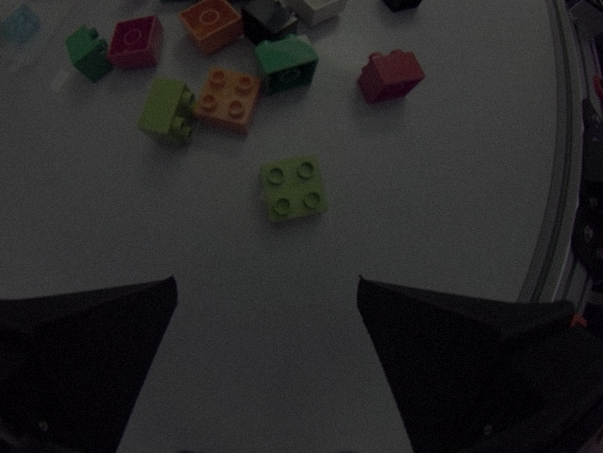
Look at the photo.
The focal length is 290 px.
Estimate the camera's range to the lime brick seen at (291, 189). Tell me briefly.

Maybe 0.153 metres.

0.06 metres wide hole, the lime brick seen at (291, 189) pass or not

Yes

